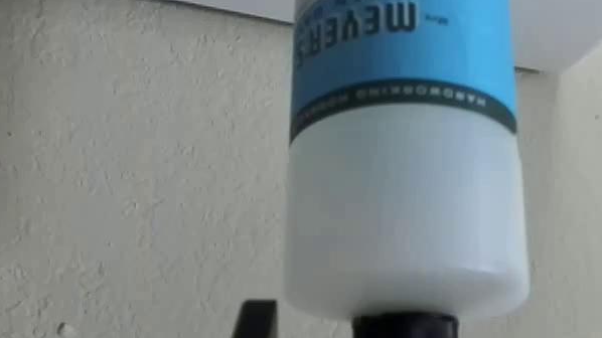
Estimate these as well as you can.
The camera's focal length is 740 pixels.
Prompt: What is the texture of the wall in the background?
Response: rough and bumpy

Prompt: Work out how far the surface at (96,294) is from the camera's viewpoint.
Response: 320 mm

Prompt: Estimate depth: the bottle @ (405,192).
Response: 171 mm

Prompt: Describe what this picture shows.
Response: A labelled Meyer's bottle appears upside down in front of a pale wall, with a smooth white surface along the top edge of the view.

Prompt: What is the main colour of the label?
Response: blue

